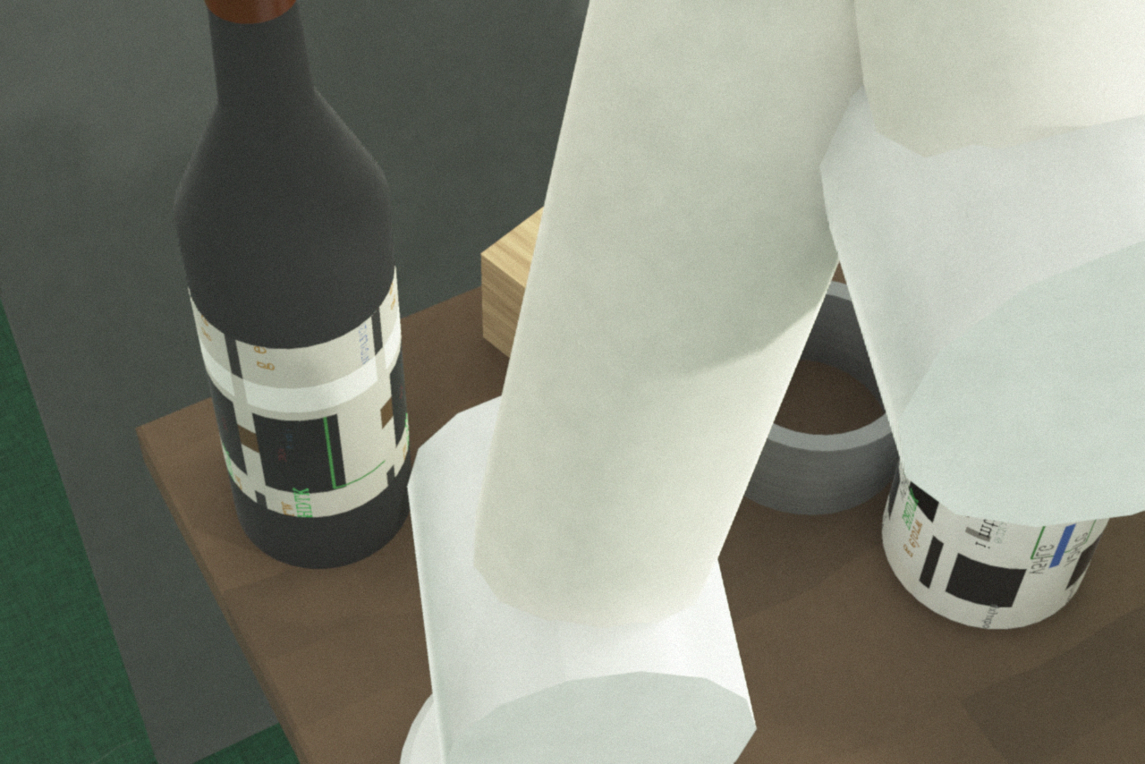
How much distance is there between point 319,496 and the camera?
77.2 cm

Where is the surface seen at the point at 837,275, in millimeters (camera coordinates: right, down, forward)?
(125, -50, 917)

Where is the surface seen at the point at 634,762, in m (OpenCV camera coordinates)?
(0.019, 0.117, 0.602)

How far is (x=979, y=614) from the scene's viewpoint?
79.0 centimetres

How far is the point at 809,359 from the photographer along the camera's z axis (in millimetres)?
886

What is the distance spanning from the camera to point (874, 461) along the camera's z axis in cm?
81.6

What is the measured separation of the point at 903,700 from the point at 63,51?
0.548 m

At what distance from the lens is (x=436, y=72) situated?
1.169 metres

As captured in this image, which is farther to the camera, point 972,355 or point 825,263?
point 825,263

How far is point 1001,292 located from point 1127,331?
0.030 m

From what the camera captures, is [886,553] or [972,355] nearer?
[972,355]

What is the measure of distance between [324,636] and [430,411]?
0.120 meters

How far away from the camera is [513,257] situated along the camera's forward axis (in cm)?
84.3

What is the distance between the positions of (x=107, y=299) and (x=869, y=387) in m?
0.508

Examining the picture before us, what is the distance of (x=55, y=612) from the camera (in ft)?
5.642

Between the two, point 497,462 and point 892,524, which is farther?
point 892,524

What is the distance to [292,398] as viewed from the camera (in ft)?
2.358

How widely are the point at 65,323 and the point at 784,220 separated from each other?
814 millimetres

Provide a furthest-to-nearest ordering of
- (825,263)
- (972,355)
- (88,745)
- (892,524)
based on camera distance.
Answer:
(88,745) > (892,524) > (825,263) > (972,355)

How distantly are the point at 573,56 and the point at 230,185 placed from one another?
59.9 cm

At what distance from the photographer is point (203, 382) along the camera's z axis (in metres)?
1.273

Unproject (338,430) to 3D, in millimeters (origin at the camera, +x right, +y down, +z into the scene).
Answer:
(-89, 19, 741)

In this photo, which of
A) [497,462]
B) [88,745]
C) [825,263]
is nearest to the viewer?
[825,263]
